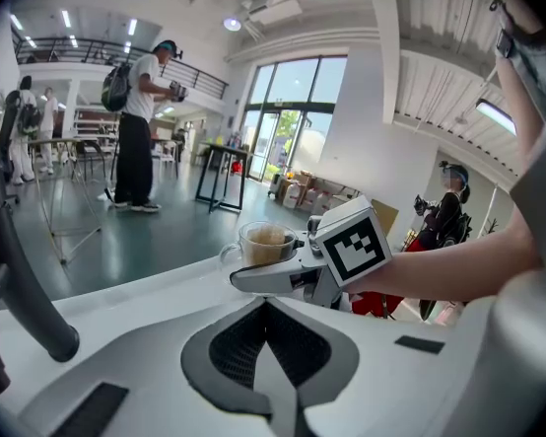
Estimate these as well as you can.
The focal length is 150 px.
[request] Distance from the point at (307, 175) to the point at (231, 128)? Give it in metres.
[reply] 3.61 m.
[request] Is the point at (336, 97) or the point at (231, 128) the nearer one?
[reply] The point at (336, 97).
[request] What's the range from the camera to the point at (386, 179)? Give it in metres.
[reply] 2.67 m.
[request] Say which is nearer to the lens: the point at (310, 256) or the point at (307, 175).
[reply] The point at (310, 256).
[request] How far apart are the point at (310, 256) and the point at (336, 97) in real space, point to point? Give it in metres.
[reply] 4.66 m.
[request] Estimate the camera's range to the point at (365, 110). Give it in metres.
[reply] 2.62 m.
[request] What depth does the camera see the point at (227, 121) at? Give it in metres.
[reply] 5.00 m.
